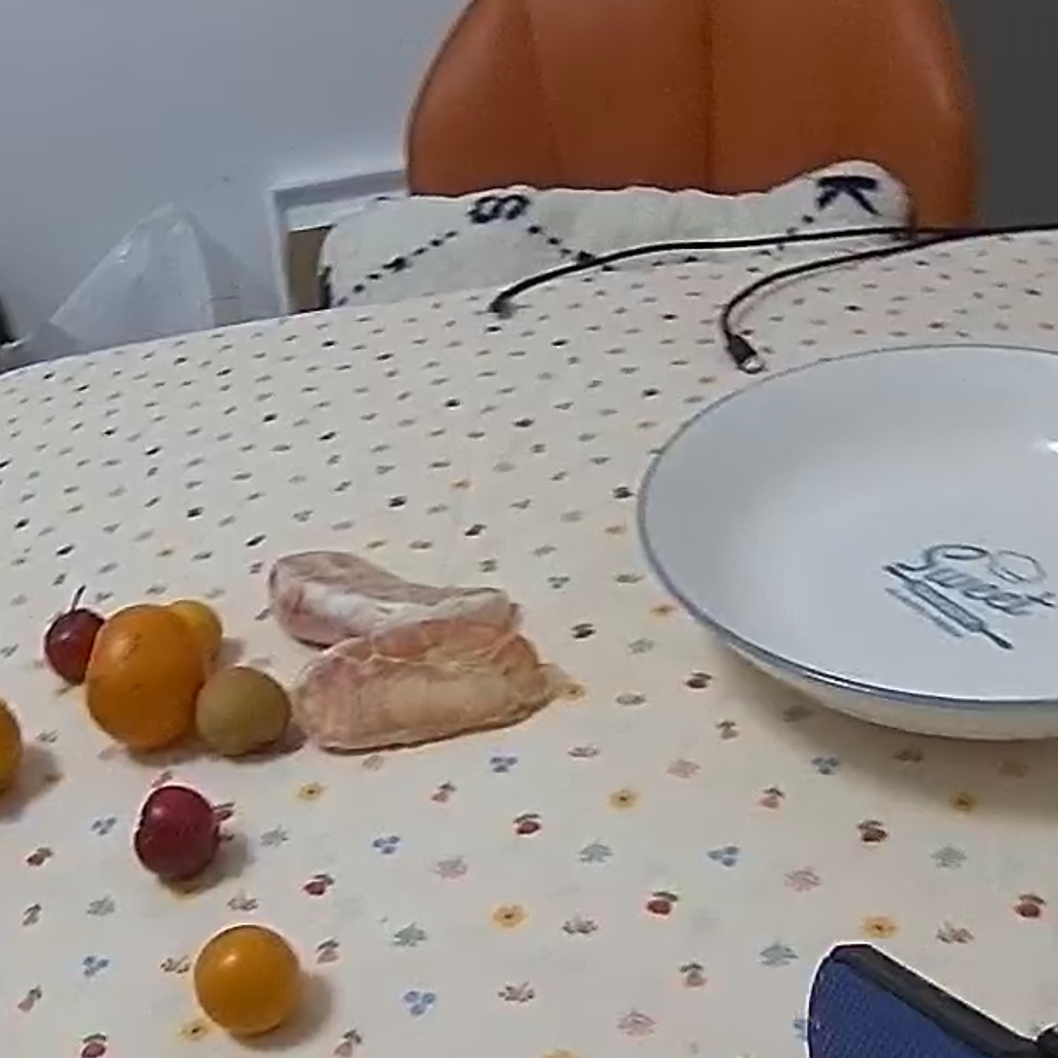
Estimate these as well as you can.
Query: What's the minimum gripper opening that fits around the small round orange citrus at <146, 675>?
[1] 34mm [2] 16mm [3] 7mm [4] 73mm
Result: [1]
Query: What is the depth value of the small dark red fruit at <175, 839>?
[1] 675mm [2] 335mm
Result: [2]
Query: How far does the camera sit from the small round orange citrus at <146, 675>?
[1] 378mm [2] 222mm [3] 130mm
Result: [1]
